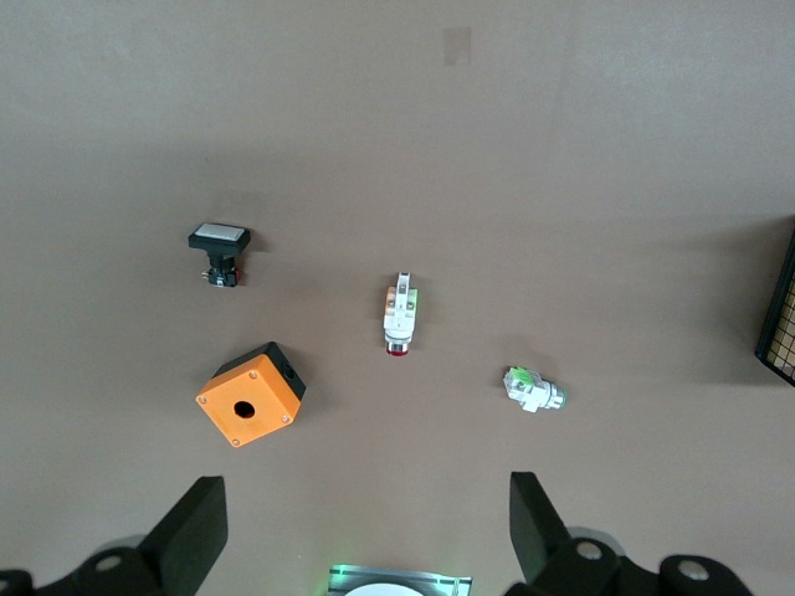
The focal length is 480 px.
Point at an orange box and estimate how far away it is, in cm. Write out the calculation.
Position in the image: (252, 397)
Opposite edges: (214, 422), (294, 369)
Size in pixels = √((294 - 214)² + (422 - 369)²) = 96 px
True size ≈ 9.7 cm
Depth = focal length × true size / size in pixels = 480 × 9.7 / 96 = 48.5 cm
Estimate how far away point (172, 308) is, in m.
0.521
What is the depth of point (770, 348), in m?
0.494
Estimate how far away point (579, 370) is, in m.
0.529
